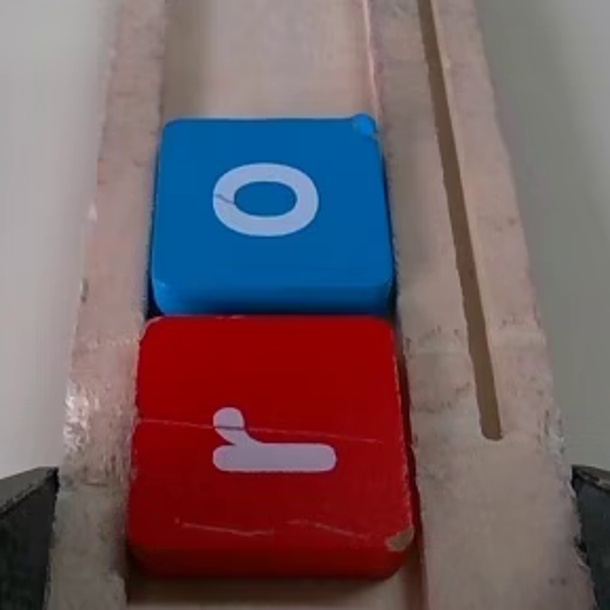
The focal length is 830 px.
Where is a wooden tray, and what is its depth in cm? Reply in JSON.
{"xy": [248, 20], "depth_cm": 14.4}
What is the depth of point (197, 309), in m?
0.11
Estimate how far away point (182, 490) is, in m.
0.10
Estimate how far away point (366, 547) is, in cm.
9.1
